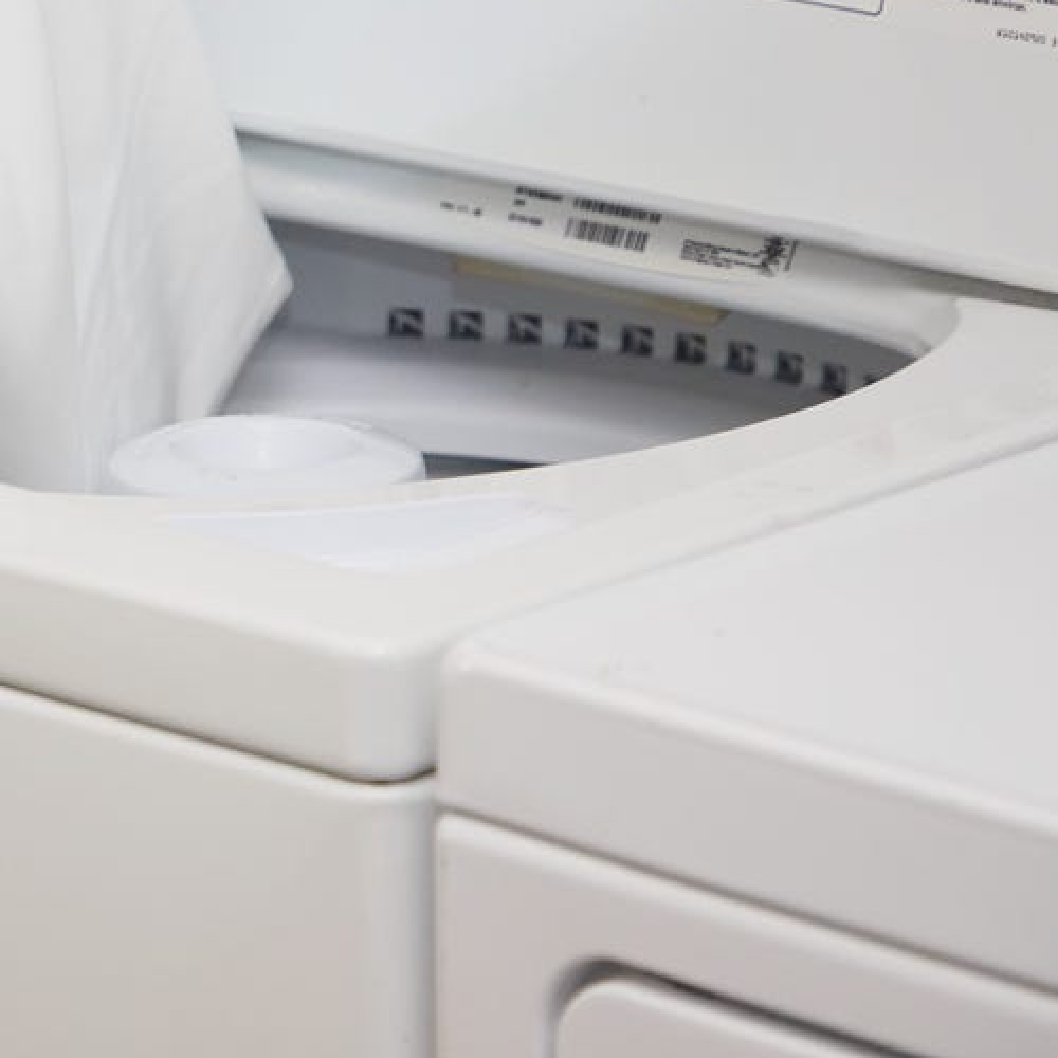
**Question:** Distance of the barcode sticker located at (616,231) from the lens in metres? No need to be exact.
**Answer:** Around 1.5 m.

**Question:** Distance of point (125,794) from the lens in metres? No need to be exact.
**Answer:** Around 1.1 m.

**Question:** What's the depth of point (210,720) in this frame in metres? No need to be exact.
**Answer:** Around 1.1 m.

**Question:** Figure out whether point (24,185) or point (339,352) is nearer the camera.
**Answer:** Point (24,185).

